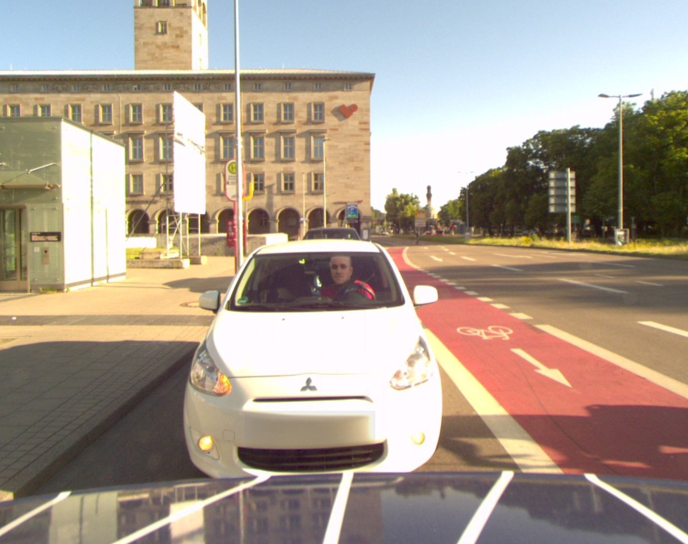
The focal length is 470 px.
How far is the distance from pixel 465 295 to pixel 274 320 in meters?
7.77

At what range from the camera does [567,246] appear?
1128 inches

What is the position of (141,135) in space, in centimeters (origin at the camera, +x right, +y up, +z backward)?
(-2376, 1617, -5465)

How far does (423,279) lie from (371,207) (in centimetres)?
4122

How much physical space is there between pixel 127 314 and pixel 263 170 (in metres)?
47.9

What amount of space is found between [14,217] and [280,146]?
142 ft

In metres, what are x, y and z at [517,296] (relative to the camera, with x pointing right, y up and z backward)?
(4.06, -0.56, -11.10)

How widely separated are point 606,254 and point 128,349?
2328 centimetres

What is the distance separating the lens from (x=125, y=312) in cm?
937

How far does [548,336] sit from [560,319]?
1425mm

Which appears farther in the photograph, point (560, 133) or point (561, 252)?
point (560, 133)

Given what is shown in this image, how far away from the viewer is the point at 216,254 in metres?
28.1

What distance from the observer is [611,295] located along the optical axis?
10.7m

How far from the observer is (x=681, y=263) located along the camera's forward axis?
57.2ft

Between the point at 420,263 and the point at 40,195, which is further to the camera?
the point at 420,263

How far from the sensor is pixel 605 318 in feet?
27.5

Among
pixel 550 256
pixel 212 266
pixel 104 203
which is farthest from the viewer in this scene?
pixel 550 256

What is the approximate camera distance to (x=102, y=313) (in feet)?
30.6

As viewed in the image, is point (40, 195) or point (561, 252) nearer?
point (40, 195)

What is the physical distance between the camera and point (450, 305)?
400 inches

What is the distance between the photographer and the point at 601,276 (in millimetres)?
14579

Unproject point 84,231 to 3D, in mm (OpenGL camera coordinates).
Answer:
(-6765, 1104, -12344)

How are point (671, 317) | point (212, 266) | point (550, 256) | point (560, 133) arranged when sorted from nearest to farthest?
1. point (671, 317)
2. point (212, 266)
3. point (550, 256)
4. point (560, 133)
